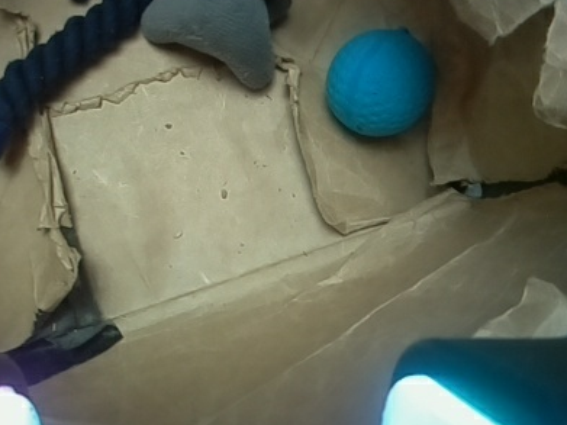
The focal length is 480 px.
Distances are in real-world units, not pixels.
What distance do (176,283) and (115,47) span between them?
4.17 inches

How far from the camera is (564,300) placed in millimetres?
92

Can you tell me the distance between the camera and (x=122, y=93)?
0.652 ft

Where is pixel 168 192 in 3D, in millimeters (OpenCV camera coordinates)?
(-48, -9, 201)

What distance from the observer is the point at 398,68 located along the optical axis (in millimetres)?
184

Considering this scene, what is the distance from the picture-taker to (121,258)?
0.195 m

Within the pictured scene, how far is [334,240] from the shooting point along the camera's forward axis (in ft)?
0.687

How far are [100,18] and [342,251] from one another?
0.462 feet

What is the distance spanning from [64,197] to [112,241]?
0.027 m

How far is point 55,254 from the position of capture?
181 millimetres

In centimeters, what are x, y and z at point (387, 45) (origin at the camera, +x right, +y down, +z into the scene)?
(3.9, -6.2, 18.5)

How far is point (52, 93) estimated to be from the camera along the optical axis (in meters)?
0.191

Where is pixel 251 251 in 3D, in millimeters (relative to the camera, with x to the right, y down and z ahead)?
(-13, 17, 205)

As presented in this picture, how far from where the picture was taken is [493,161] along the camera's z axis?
0.178m

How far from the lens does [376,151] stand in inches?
8.26

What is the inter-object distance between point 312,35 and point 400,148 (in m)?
0.061

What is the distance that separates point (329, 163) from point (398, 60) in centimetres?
4.7

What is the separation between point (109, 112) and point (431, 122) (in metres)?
0.135
